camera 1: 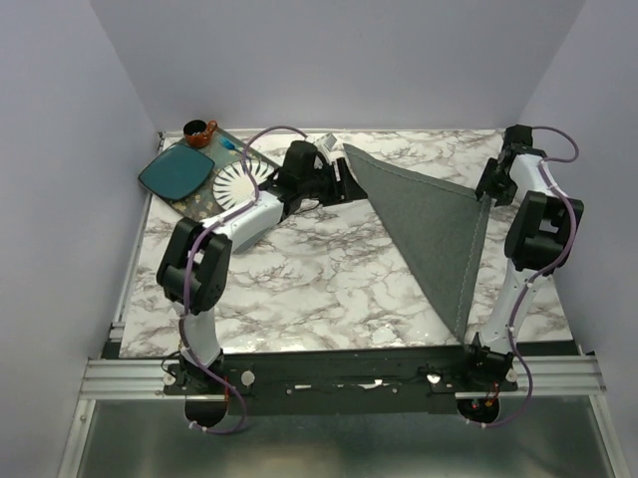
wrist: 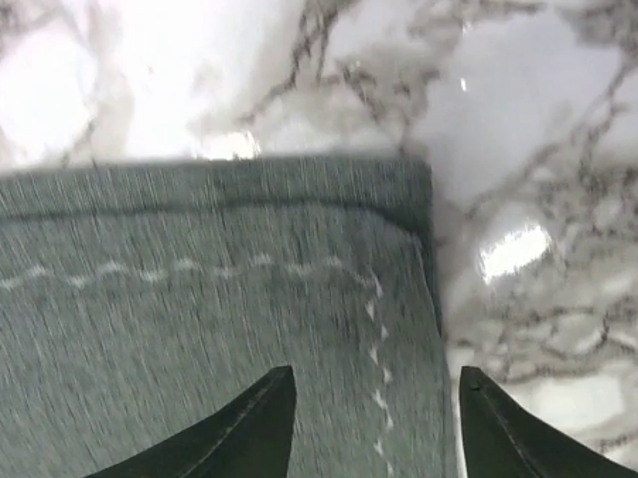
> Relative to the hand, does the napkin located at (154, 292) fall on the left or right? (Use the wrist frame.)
left
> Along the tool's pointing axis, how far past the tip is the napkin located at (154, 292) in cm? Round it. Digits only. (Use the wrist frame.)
3
